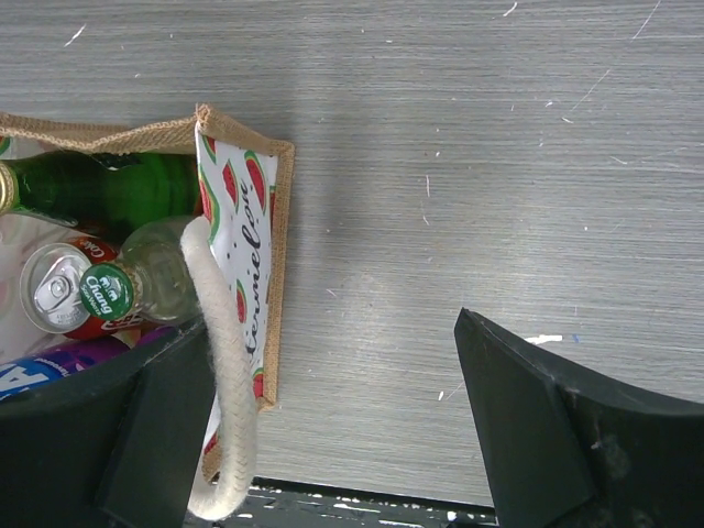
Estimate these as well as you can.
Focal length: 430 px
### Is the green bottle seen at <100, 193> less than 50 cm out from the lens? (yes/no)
Yes.

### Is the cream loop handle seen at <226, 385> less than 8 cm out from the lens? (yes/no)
No.

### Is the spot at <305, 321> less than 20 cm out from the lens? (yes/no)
No.

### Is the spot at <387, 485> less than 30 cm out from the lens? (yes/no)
No.

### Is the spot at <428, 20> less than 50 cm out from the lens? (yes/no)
Yes.

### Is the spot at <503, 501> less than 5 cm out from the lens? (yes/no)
No.

